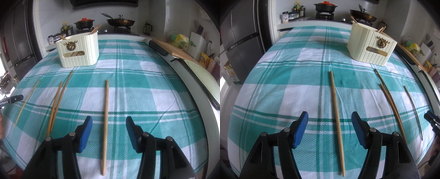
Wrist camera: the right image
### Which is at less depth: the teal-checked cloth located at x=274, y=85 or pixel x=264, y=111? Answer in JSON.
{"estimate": "pixel x=264, y=111"}

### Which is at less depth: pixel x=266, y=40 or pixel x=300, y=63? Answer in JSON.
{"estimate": "pixel x=300, y=63"}

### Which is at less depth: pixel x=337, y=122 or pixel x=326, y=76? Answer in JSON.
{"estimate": "pixel x=337, y=122"}

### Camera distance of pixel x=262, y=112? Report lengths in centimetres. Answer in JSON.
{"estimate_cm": 13.3}

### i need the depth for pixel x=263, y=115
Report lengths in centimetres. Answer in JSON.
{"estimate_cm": 13.0}

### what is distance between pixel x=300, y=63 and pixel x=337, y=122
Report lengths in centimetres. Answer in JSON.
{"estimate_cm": 18.8}

